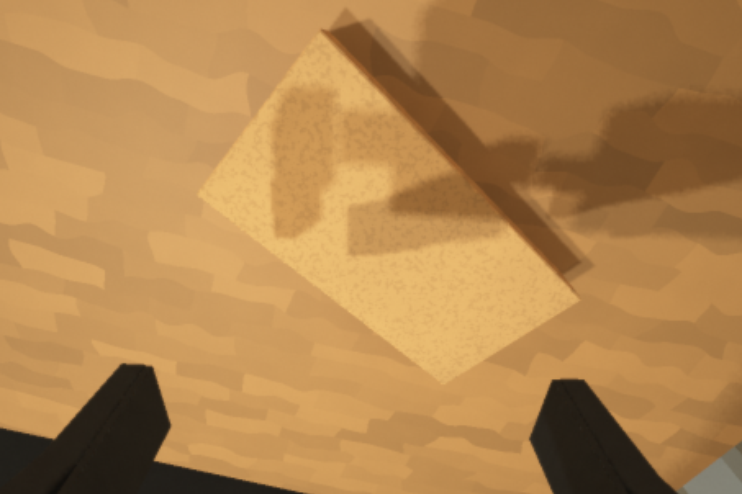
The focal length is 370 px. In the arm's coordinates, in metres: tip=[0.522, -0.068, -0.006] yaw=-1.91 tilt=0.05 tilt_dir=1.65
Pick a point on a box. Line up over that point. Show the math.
Box: at (382, 218)
Where the gripper would land: (362, 254)
Gap right in the image ≈ 0.008 m
Gap up in the image ≈ 0.019 m
Image right, in the arm's axes = (cos(yaw), sin(yaw)) = (cos(-1.91), sin(-1.91)) = (-0.333, -0.943)
Image up, in the arm's axes = (-sin(yaw), cos(yaw)) = (0.943, -0.333)
Move = gap right × image right + gap up × image up = 0.008 × (-0.333, -0.943) + 0.019 × (0.943, -0.333) = (0.015, -0.014) m
Goal = tip + move = (0.522, -0.068) + (0.015, -0.014) = (0.537, -0.082) m
Distance to move = √(0.015² + (-0.014)²) = 0.021 m
Lined up before the move (within 0.02 m)? 0.021 ≥ 0.02, so no
